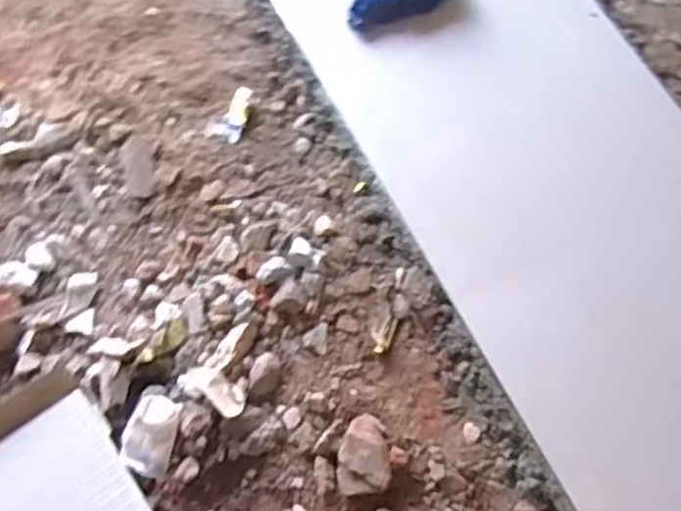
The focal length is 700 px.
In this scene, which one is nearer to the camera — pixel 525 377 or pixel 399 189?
pixel 525 377

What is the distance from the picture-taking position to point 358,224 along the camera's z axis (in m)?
1.390

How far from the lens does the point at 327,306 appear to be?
133.8cm

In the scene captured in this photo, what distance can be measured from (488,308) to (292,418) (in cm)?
40.9

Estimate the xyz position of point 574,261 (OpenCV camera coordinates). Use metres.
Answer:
(0.443, 0.012, 1.272)

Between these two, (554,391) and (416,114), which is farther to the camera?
(416,114)

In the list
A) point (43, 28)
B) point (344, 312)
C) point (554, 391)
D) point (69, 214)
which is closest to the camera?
point (554, 391)

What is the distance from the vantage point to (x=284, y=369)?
51.93 inches

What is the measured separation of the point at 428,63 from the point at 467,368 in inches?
25.55

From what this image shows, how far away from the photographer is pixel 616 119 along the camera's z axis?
1.343m

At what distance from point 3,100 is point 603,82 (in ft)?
4.138

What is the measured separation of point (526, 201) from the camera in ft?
4.385

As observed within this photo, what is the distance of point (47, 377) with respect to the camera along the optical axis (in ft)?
4.404

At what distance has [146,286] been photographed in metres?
1.431

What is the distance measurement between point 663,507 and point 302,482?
2.036 ft

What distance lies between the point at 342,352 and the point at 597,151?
0.635 meters

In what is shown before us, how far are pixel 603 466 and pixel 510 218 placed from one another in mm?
491

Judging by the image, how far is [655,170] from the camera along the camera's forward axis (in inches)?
50.28

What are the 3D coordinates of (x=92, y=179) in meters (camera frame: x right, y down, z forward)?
(-0.487, -0.151, 1.511)

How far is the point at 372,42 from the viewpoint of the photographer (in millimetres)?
1494

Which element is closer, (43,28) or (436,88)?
(436,88)

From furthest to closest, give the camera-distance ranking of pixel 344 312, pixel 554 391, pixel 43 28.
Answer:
pixel 43 28, pixel 344 312, pixel 554 391

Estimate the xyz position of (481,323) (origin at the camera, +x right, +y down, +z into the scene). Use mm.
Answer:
(259, 125, 1252)
